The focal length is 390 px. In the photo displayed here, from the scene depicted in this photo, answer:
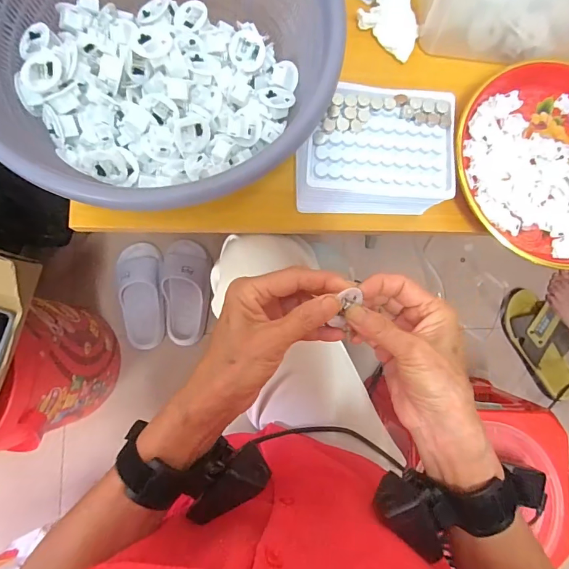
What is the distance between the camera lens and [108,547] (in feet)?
0.815

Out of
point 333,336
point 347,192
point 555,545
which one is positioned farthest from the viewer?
point 555,545

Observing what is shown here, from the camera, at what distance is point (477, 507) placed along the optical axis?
0.823ft

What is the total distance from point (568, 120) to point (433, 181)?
223 millimetres

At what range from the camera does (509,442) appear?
1.985 feet

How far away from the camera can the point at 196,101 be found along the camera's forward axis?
355 millimetres

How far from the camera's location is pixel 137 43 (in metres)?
0.337

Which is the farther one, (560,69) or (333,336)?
(560,69)

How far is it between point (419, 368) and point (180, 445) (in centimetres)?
16.3

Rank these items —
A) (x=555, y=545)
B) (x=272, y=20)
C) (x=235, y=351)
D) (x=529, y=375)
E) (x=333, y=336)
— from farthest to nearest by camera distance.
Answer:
(x=529, y=375)
(x=555, y=545)
(x=272, y=20)
(x=333, y=336)
(x=235, y=351)

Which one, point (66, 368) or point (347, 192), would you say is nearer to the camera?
point (347, 192)

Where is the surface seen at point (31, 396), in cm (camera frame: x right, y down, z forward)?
(-34.1, 15.2, 54.2)

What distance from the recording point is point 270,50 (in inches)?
15.29

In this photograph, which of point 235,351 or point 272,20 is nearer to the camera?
point 235,351

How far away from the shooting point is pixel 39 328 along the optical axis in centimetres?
57.6

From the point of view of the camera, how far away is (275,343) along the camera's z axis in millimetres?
248

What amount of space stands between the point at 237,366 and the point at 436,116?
0.908ft

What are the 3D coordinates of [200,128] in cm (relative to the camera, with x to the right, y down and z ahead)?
(-7.4, -13.8, 35.2)

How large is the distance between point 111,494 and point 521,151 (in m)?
0.486

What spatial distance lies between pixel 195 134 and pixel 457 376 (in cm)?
29.3

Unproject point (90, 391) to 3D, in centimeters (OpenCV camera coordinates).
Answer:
(-35.6, 19.9, 73.3)

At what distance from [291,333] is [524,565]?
0.742 ft

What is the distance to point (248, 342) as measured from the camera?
24.6 centimetres
